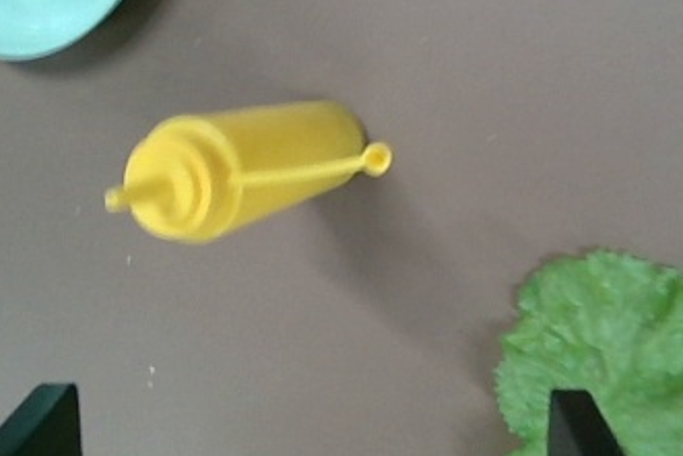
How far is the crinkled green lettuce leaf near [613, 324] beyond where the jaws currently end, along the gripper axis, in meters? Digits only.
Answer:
0.207
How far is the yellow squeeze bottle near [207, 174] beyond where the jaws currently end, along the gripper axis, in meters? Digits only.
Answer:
0.127
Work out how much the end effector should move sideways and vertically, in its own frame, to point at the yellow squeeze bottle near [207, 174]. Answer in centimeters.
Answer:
left 4.8; up 2.5
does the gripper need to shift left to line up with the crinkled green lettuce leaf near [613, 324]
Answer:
no
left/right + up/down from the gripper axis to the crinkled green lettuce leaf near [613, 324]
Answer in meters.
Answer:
right 0.126; down 0.064
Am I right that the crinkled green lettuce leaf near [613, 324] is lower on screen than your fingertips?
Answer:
no
